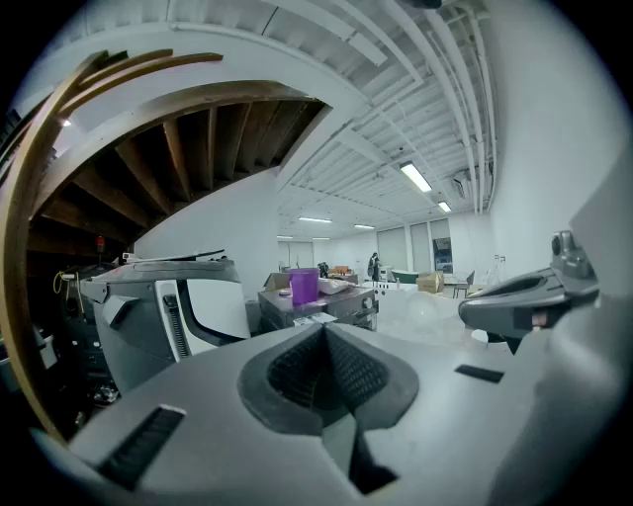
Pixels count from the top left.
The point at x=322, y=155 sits 202.6 cm from the camera.
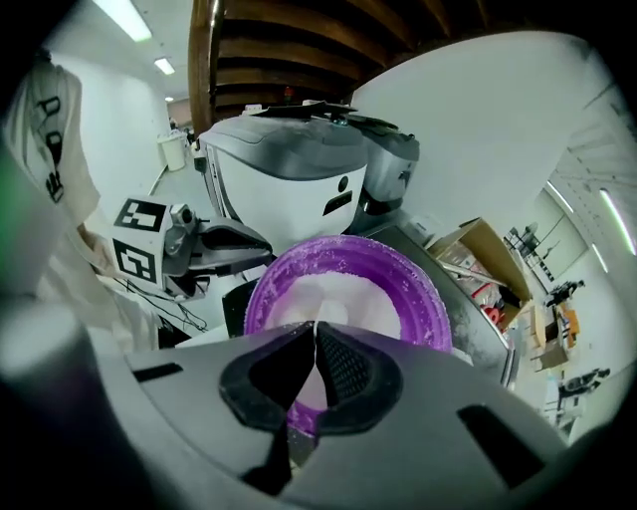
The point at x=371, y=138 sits 66.5 cm from the camera.
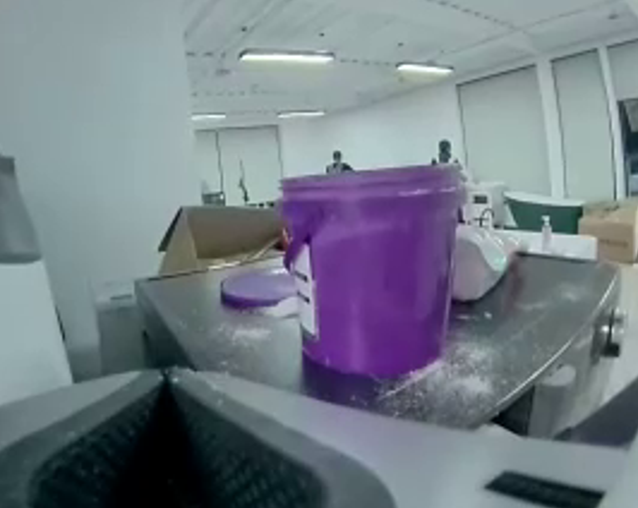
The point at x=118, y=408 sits 8.0 cm from the camera.
